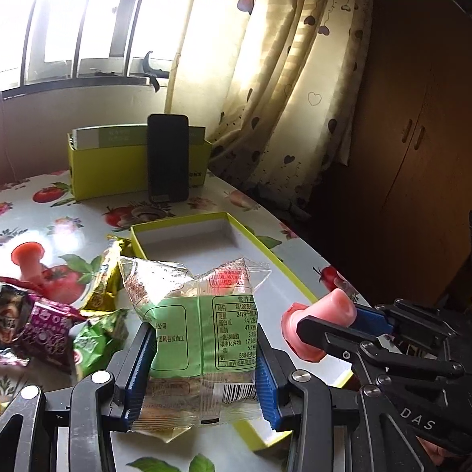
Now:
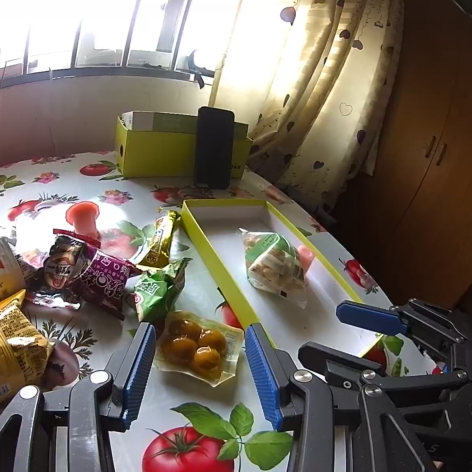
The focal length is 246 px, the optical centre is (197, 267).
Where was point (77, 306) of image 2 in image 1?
[25, 361]
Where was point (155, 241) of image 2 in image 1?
[99, 280]
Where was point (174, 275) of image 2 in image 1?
[111, 329]
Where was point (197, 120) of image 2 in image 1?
[147, 129]
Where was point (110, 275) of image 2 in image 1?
[50, 330]
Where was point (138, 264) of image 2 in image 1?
[82, 309]
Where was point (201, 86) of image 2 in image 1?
[156, 89]
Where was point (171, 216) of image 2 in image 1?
[119, 245]
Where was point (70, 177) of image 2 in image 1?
[23, 206]
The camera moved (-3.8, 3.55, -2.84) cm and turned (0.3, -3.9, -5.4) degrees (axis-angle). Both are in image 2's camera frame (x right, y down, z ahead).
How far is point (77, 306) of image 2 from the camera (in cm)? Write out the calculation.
Same point in image 1: (25, 361)
Lens distortion: too large to triangulate
Depth by eye ≈ 21.1 cm
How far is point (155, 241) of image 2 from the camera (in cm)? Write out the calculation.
Same point in image 1: (99, 280)
Lens distortion: too large to triangulate
Depth by eye ≈ 27.6 cm
